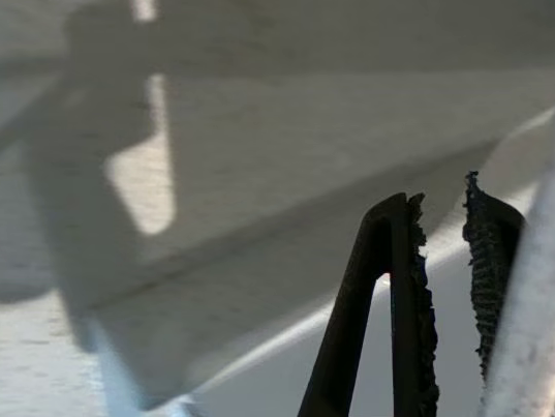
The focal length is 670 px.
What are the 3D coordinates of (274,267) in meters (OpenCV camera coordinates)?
(-0.001, 0.026, 0.295)

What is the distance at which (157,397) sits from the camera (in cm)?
25.7

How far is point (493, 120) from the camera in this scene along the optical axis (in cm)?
35.3

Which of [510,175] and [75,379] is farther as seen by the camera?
[510,175]

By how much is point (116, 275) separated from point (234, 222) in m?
0.05

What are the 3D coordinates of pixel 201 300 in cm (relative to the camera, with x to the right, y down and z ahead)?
(-3.1, 3.8, 28.0)

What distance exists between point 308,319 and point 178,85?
0.11 metres

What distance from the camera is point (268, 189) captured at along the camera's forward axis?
0.28 metres

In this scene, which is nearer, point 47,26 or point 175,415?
point 47,26

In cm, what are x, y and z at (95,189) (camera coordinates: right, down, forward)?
(-6.0, -0.6, 23.4)

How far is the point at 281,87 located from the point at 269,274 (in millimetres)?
84

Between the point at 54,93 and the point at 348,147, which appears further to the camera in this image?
the point at 348,147

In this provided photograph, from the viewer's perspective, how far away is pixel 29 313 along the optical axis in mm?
252

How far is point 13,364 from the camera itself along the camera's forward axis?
0.866 feet

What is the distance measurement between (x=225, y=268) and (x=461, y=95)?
0.14m

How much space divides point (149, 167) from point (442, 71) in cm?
14.2

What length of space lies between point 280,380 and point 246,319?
29mm

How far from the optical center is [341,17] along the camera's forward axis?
24.7cm

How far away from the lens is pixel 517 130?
0.38 meters

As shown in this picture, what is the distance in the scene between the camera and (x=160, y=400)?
257 mm

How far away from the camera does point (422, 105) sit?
1.008 feet

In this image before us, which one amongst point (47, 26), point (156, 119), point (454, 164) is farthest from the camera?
point (454, 164)

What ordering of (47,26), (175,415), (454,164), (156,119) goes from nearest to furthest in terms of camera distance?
(47,26) → (156,119) → (175,415) → (454,164)
